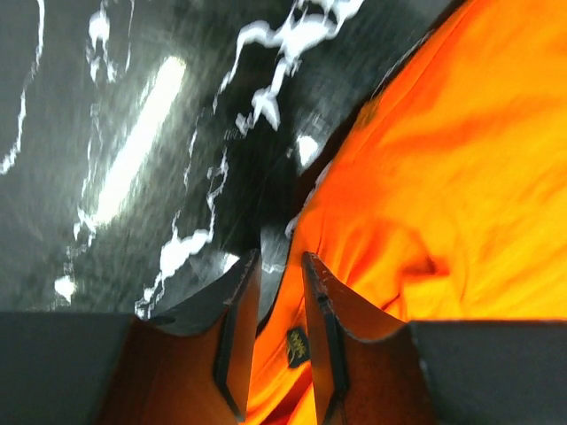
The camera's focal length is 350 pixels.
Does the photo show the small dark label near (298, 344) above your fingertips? no
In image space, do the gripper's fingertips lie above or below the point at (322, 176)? below
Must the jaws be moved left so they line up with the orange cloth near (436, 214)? no
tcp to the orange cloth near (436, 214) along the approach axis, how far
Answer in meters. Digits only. 0.015
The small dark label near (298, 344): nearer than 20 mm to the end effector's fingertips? no
